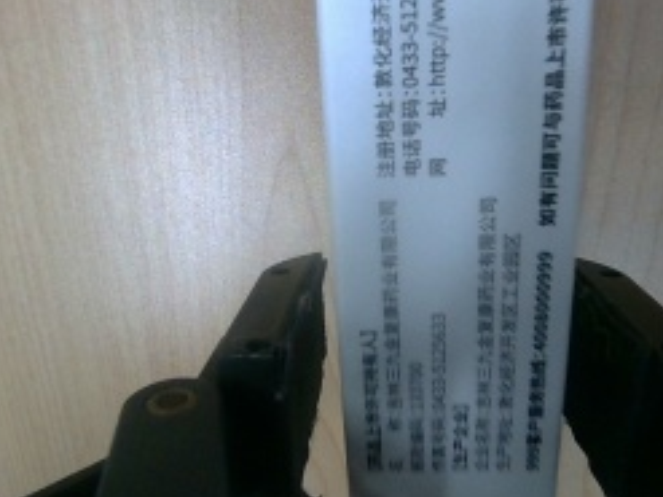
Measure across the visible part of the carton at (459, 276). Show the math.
Real span ≈ 2.7 cm
Endpoints: (334, 276), (573, 276)
Apparent span = 573 - 334 = 239 px
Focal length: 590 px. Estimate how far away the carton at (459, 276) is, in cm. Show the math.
Depth = focal length · real span / apparent span = 590 · 2.7 / 239 = 6.7 cm
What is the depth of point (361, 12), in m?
0.057
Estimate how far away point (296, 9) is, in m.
0.145
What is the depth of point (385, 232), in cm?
6.4
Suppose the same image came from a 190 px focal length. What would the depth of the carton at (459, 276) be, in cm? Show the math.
Depth = focal length · real span / apparent span = 190 · 2.7 / 239 = 2.1 cm
